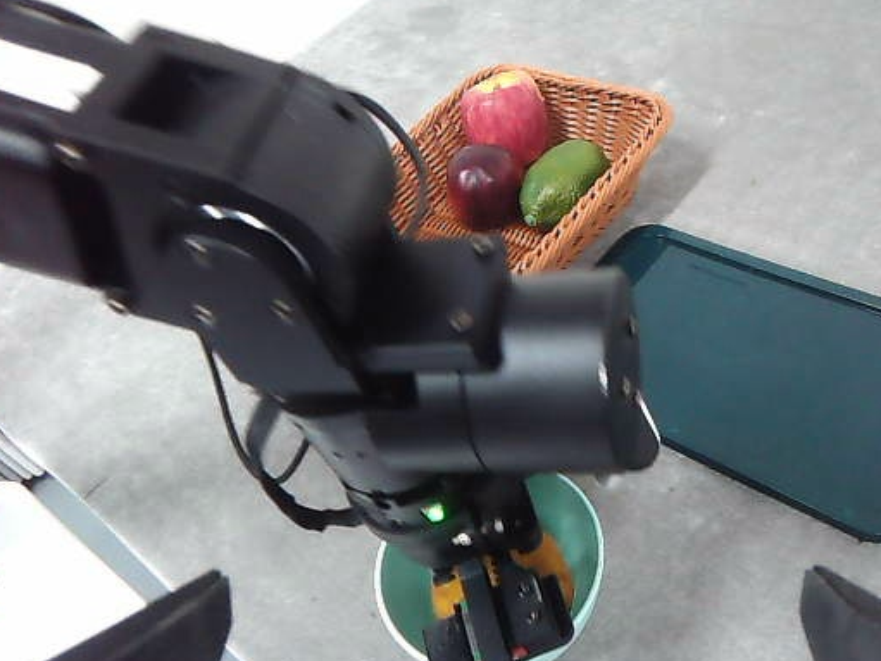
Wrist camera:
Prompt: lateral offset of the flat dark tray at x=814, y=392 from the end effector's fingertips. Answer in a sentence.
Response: The left/right displacement of the flat dark tray at x=814, y=392 relative to the tool tip is 7.2in to the right.

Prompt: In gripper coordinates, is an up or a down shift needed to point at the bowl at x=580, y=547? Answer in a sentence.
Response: For pointing at the bowl at x=580, y=547, the required vertical shift in the end effector's frame is down.

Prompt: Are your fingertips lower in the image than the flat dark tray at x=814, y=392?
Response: Yes.

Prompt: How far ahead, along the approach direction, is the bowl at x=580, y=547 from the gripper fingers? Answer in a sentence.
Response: The approach-axis offset between the TCP and the bowl at x=580, y=547 is 9.5in.

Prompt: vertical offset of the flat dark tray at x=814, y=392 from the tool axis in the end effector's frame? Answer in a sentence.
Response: The TCP, moving up or down in the gripper's own frame to center on the flat dark tray at x=814, y=392, needs to go 3.6in down.

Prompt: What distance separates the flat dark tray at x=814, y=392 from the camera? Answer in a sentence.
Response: The flat dark tray at x=814, y=392 lies at roughly 18.7in from the camera.

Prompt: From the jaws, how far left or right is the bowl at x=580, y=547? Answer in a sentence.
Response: The TCP must translate sideways to align with the bowl at x=580, y=547, by 1.3in to the right.

